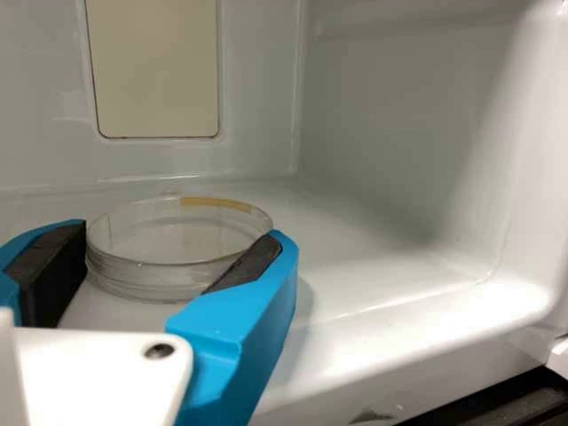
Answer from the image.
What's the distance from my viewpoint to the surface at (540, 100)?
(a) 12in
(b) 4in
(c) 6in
c

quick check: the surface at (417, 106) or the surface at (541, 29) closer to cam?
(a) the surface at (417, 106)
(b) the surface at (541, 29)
b

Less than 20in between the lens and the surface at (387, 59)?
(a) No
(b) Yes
b

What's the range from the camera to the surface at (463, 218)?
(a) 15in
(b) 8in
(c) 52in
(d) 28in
b

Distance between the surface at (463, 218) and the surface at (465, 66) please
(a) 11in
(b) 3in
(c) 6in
b

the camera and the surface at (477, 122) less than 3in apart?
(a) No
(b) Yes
a

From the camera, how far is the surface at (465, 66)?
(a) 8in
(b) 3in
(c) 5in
a

